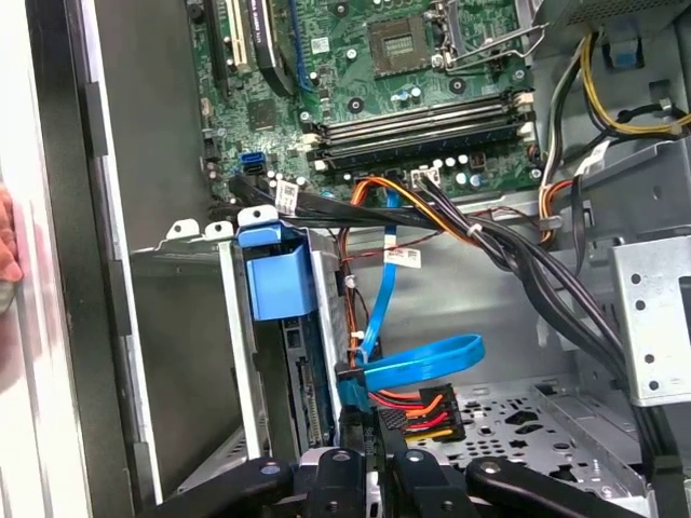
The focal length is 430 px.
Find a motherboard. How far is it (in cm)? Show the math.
Pixel: (325, 94)
Endpoints: (199, 101), (531, 95)
Size in pixels = √((531 − 199)² + (101 − 95)²) = 332 px
Physical size ≈ 24.1 cm
Distance from the camera = focal length × physical size ÷ size in pixels = 430 × 24.1 ÷ 332 = 31.2 cm
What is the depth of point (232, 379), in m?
0.318
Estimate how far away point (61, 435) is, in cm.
36.7
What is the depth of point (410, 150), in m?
0.292
